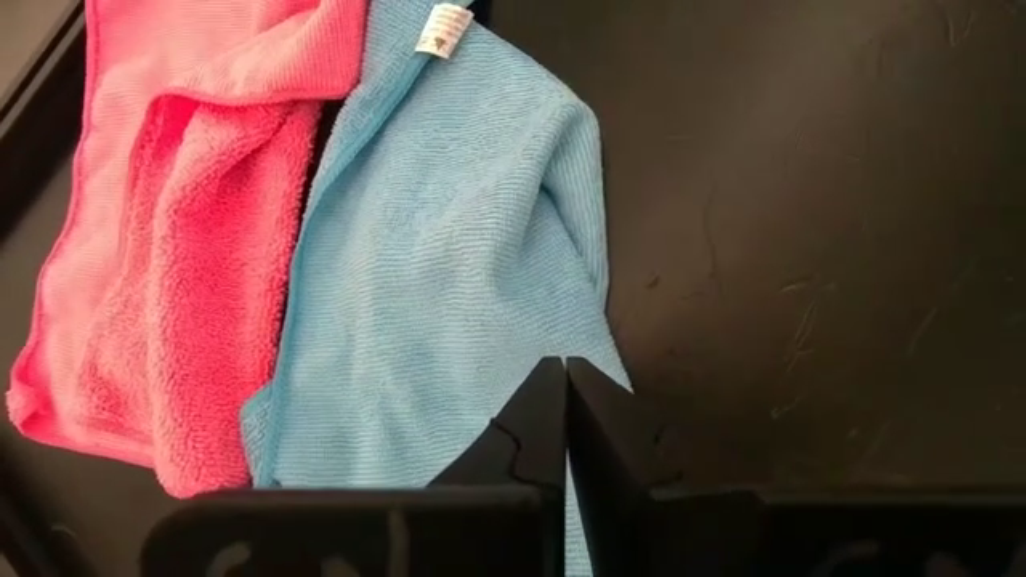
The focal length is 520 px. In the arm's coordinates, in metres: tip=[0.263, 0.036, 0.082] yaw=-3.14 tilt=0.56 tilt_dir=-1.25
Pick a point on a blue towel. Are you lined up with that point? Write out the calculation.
Blue towel: pixel (449, 255)
Spot straight below the gripper: (591, 385)
Gap right in the image ≈ -0.047 m
Gap up in the image ≈ 0.045 m
Image right, in the arm's axes = (cos(yaw), sin(yaw)) = (cos(-3.14), sin(-3.14)) = (-1.000, -0.002)
Image up, in the arm's axes = (-sin(yaw), cos(yaw)) = (0.002, -1.000)
Move = gap right × image right + gap up × image up = -0.047 × (-1.000, -0.002) + 0.045 × (0.002, -1.000) = (0.047, -0.045) m
New position = tip + move = (0.263, 0.036) + (0.047, -0.045) = (0.310, -0.009) m
Distance to move = √(0.047² + (-0.045)²) = 0.065 m
Lined up (within 0.02 m)? 0.065 ≥ 0.02, so no
